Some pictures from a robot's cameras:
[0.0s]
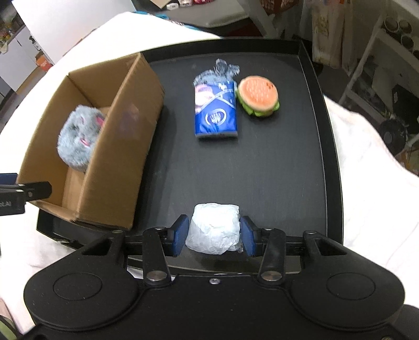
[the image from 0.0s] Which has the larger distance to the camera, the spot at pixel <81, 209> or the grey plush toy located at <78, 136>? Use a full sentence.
Of the spot at pixel <81, 209> and the grey plush toy located at <78, 136>, the one farther from the camera is the grey plush toy located at <78, 136>.
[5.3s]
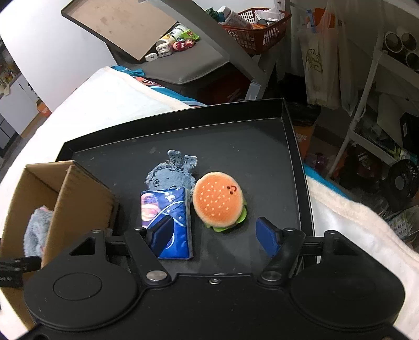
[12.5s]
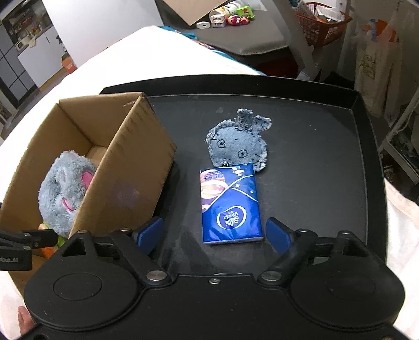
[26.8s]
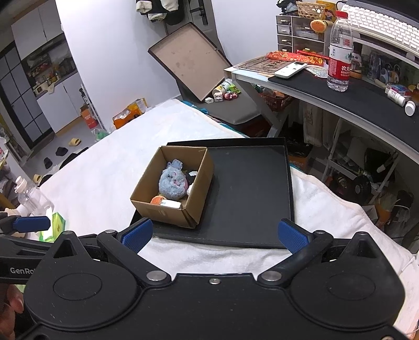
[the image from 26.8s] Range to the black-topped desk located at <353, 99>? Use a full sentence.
Relative to the camera, the black-topped desk located at <353, 99> sits at a depth of 37.3 centimeters.
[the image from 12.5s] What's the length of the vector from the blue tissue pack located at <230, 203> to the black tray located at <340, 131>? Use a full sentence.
distance from the blue tissue pack located at <230, 203> to the black tray located at <340, 131> is roughly 17.0 centimeters
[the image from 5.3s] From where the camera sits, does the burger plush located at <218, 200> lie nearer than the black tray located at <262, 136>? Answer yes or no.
yes
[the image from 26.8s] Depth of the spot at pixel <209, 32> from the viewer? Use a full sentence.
The camera sees the spot at pixel <209, 32> at a depth of 103.3 centimeters.
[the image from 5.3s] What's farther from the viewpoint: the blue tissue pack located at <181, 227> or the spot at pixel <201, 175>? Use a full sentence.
Comparing the spot at pixel <201, 175> and the blue tissue pack located at <181, 227>, the more distant object is the spot at pixel <201, 175>.
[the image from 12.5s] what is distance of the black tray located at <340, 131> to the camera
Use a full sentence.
The image puts the black tray located at <340, 131> at a depth of 20.6 centimeters.
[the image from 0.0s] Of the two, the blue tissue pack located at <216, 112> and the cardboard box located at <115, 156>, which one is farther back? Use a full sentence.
Between the cardboard box located at <115, 156> and the blue tissue pack located at <216, 112>, the one that lies farther from the camera is the blue tissue pack.
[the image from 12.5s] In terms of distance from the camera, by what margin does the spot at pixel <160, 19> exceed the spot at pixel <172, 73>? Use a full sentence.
Along the optical axis, the spot at pixel <160, 19> is offset behind the spot at pixel <172, 73> by 84.7 centimeters.
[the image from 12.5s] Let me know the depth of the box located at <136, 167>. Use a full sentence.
The range from the camera to the box located at <136, 167> is 14.5 centimeters.
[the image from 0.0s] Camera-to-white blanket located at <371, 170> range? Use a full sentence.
From the lens, the white blanket located at <371, 170> is about 19.7 centimeters away.
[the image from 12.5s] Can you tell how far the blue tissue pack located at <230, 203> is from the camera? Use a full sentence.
The distance between the lens and the blue tissue pack located at <230, 203> is 16.5 centimeters.
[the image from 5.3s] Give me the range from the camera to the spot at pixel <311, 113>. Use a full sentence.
The distance from the camera to the spot at pixel <311, 113> is 51.8 centimeters.
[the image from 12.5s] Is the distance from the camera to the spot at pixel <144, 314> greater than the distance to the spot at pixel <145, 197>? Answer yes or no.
no
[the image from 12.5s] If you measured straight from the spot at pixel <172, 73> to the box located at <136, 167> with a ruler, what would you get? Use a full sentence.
A string stretched from the spot at pixel <172, 73> to the box located at <136, 167> would measure 25.1 centimeters.
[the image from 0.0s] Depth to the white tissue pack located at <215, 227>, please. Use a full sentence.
The scene depth at the white tissue pack located at <215, 227> is 13.1 centimeters.
